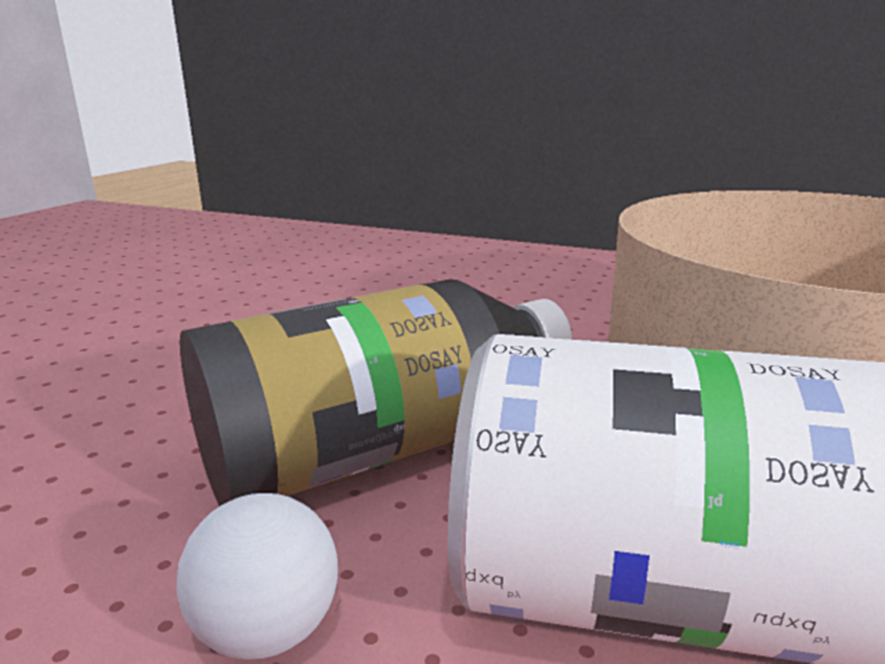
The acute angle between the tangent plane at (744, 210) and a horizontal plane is 90°.
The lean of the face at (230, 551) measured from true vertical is 54°.
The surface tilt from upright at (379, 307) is 78°.
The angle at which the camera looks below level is 23°.
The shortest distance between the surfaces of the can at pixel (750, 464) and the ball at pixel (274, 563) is 3 centimetres.
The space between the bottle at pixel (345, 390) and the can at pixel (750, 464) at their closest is 2 centimetres.
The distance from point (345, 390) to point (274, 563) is 7 centimetres.
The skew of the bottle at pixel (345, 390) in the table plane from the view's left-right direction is 31°.
